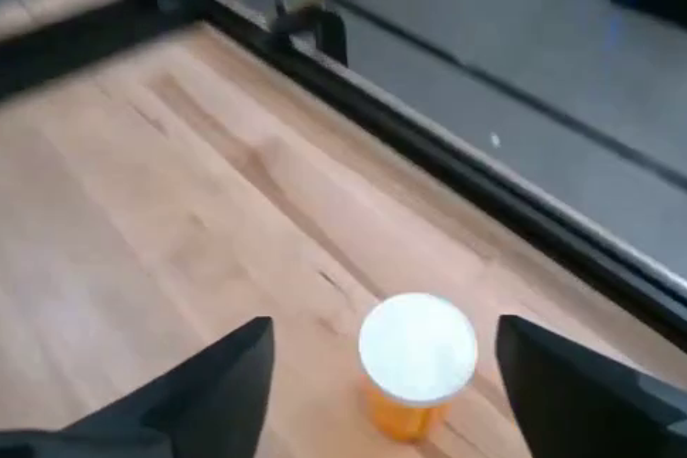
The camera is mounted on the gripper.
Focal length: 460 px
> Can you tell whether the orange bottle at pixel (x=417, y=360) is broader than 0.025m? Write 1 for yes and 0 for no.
1
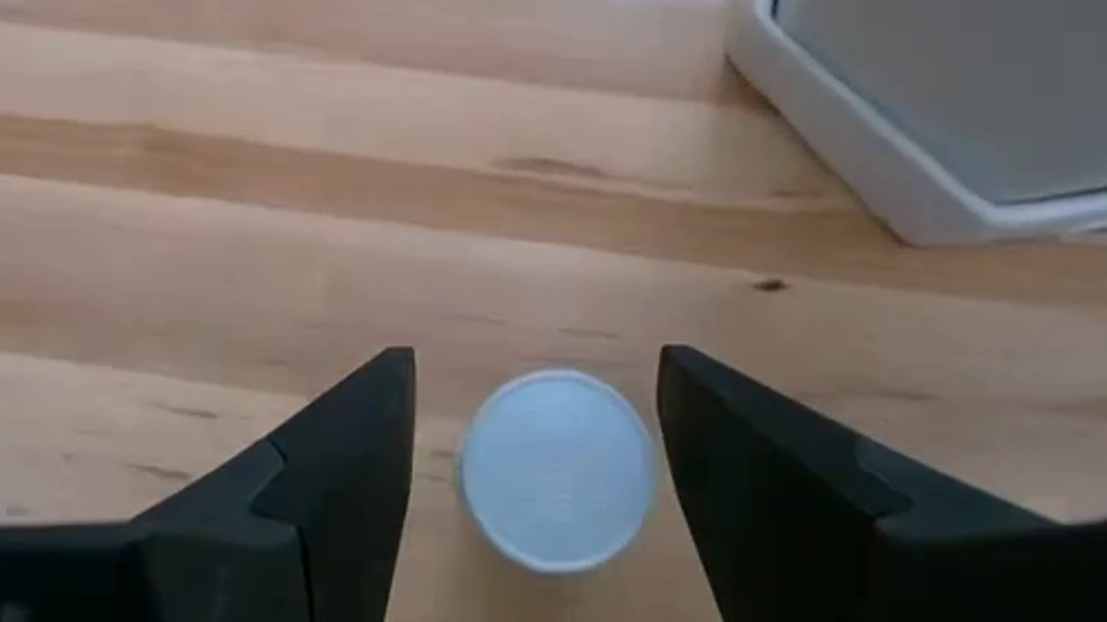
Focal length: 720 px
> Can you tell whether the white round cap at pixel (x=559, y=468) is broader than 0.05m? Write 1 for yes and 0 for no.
0
